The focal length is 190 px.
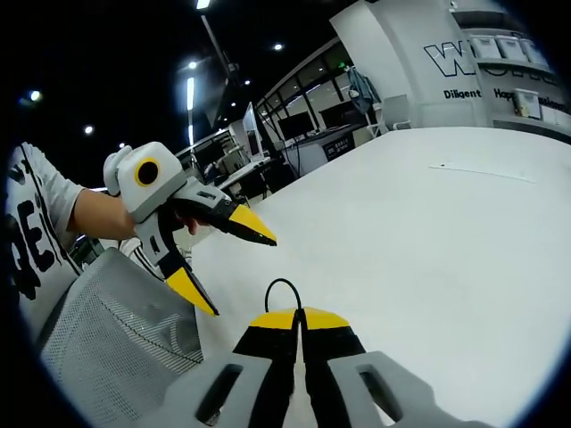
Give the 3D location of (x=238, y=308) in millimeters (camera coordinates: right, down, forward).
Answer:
(-77, 127, 238)

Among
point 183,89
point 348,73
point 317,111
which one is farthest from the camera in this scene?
point 317,111

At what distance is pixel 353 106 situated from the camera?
2.48 m

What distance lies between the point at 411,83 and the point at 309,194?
2.18 m

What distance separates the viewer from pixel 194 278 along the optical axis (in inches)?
5.30

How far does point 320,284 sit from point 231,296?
0.473 ft

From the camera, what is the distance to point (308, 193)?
53.0 centimetres

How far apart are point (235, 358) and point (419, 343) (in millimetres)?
148

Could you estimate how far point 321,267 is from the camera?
9.89 inches

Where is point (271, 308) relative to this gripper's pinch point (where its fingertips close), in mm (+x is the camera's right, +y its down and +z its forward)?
(-31, 50, 93)

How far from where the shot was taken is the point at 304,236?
0.34m

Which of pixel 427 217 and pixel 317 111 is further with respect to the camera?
pixel 317 111

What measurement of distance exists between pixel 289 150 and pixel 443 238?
241.3 centimetres

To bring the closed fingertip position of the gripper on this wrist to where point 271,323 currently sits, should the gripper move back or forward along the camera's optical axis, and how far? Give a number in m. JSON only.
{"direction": "back", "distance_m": 0.044}

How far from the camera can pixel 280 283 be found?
0.26 meters

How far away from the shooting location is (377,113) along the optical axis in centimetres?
202.9

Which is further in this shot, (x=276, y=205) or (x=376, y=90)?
(x=376, y=90)

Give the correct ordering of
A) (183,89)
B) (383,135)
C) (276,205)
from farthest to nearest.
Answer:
(183,89) > (383,135) > (276,205)

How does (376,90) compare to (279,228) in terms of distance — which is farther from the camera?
(376,90)

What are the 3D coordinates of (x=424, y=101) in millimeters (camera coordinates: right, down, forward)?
(1477, -1336, 1437)

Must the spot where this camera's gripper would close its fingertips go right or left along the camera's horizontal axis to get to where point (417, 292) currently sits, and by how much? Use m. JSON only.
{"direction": "right", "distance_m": 0.120}

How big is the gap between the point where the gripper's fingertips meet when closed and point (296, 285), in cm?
11.6

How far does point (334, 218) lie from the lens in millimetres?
351

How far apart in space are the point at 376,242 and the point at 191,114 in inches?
169.20

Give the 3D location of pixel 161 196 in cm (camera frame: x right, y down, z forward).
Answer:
(-14.1, -2.4, 16.6)

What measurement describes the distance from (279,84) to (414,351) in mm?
4954

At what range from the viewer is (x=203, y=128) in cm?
402.0
